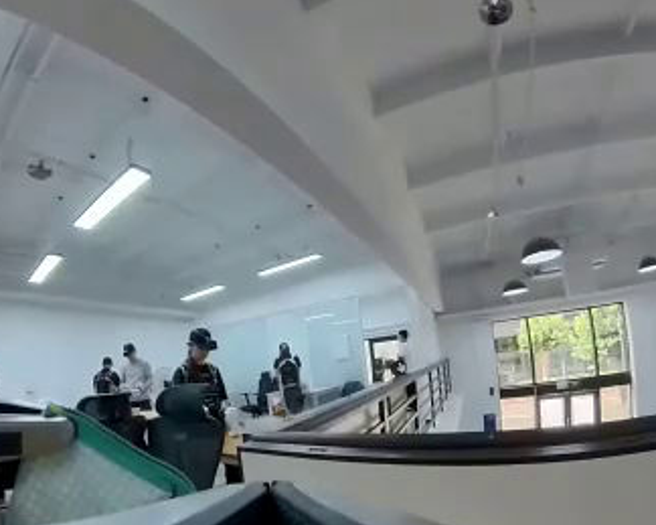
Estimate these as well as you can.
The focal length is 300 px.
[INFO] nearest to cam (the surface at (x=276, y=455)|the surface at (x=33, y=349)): the surface at (x=276, y=455)
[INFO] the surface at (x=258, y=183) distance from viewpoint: 4.22m
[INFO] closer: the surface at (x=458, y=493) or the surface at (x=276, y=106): the surface at (x=458, y=493)
